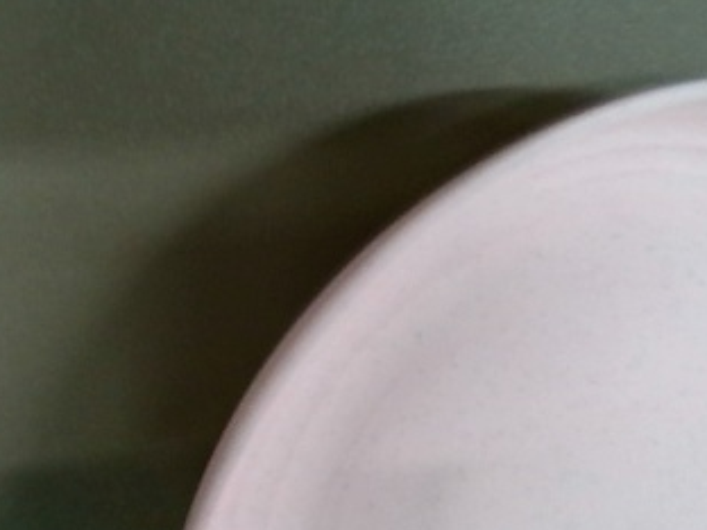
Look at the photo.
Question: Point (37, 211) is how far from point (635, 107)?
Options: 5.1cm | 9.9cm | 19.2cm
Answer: 9.9cm

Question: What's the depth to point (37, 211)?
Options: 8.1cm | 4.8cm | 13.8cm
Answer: 13.8cm

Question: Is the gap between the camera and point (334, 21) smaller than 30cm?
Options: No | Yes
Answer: Yes

